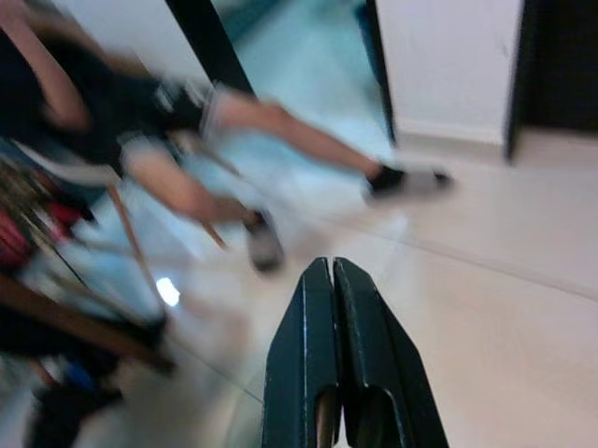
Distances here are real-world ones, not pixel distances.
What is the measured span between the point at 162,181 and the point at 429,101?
711 millimetres

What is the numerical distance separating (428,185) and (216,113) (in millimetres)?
591

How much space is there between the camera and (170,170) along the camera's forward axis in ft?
2.734

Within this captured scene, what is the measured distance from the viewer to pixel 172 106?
0.968 meters

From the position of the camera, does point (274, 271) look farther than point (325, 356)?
Yes

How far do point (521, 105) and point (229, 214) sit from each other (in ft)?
2.404

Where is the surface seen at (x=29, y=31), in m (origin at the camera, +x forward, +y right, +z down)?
(0.798, -0.572, -0.397)

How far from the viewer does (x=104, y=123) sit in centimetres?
92.6

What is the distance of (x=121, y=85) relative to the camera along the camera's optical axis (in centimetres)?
93.6

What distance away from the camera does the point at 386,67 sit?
39.28 inches

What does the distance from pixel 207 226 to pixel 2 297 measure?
41.8 centimetres

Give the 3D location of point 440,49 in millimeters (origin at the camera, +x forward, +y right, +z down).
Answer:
(891, 338, -403)

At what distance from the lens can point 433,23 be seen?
2.829 ft

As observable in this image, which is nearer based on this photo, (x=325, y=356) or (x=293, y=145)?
(x=325, y=356)

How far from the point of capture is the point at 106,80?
0.928m

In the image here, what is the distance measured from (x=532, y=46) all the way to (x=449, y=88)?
19.3cm

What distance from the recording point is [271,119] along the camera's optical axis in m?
0.980

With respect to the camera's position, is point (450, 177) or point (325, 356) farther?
point (450, 177)

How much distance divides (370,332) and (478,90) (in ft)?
3.246

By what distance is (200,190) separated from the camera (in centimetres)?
82.1

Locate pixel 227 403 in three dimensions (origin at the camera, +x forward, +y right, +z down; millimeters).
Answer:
(911, -173, 454)
